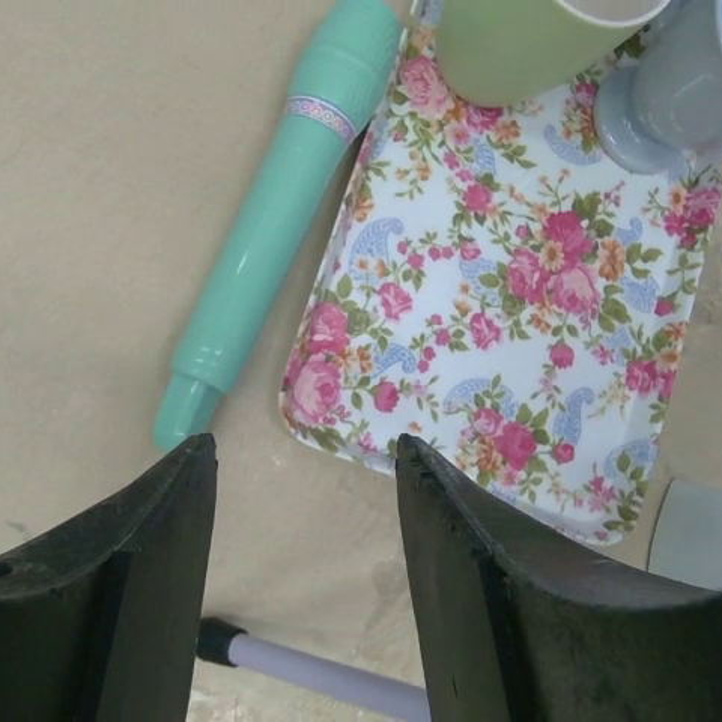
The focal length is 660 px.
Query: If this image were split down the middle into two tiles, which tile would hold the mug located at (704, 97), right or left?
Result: Right
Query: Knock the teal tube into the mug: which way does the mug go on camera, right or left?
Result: Right
